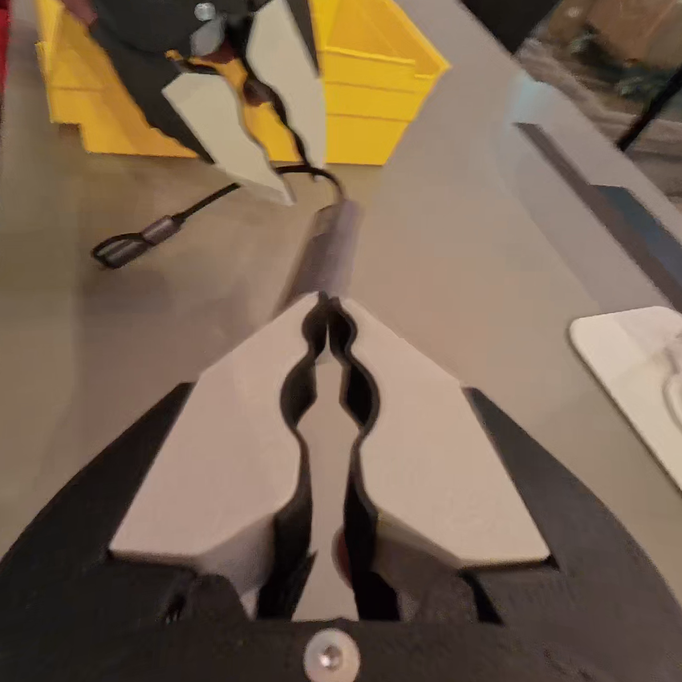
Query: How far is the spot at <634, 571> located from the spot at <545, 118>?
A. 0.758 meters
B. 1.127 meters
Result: A
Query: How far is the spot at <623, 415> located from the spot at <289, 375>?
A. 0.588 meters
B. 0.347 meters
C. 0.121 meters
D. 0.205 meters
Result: B
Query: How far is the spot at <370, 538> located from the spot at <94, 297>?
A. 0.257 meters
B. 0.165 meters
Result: A
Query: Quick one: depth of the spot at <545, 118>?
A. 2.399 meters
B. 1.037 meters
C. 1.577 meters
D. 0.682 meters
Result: D
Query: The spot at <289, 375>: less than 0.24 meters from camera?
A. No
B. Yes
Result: B
